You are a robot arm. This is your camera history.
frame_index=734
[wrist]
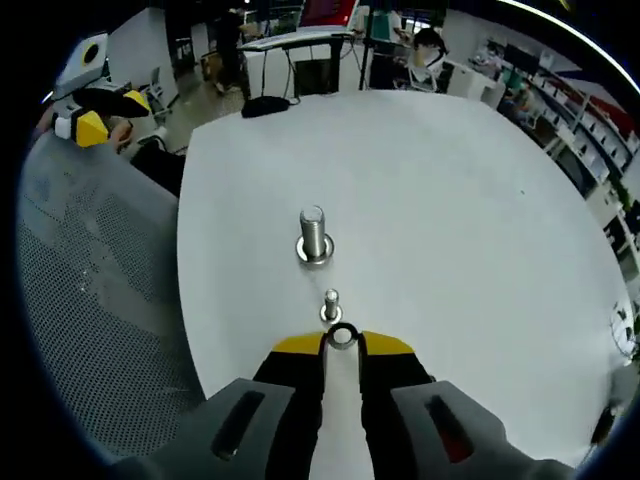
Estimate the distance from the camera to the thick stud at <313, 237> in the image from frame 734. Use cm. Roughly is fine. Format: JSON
{"answer_cm": 17}
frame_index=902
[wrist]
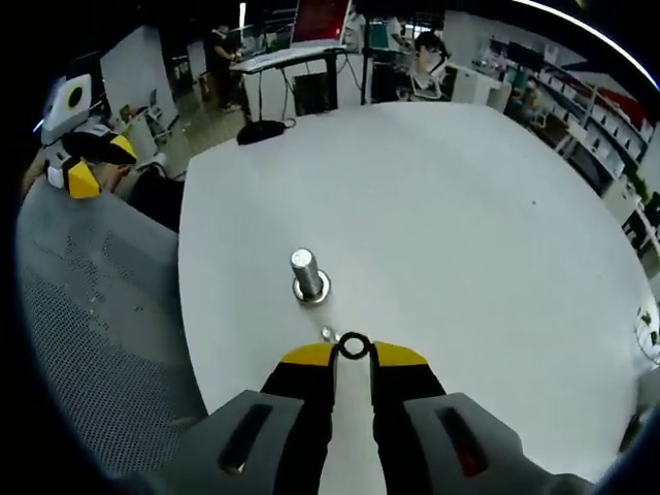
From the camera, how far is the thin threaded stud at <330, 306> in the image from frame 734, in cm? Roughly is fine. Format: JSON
{"answer_cm": 15}
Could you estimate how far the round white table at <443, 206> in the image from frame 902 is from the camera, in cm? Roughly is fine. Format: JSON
{"answer_cm": 29}
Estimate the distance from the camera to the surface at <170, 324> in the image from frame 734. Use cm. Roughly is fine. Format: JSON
{"answer_cm": 17}
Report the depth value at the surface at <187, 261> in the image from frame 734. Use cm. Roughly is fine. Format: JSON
{"answer_cm": 21}
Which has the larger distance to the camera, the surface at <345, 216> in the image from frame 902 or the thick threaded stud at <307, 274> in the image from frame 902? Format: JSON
{"answer": "surface at <345, 216> in the image from frame 902"}
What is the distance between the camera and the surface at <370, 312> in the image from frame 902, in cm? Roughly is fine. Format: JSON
{"answer_cm": 21}
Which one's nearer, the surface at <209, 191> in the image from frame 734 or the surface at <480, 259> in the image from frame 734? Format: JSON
{"answer": "surface at <480, 259> in the image from frame 734"}
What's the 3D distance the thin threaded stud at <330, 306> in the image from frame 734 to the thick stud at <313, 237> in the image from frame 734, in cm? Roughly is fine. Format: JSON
{"answer_cm": 6}
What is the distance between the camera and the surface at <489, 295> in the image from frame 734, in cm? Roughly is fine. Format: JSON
{"answer_cm": 20}
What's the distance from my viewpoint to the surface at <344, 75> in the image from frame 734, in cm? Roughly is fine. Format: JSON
{"answer_cm": 174}
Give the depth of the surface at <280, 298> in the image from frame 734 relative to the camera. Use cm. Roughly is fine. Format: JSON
{"answer_cm": 19}
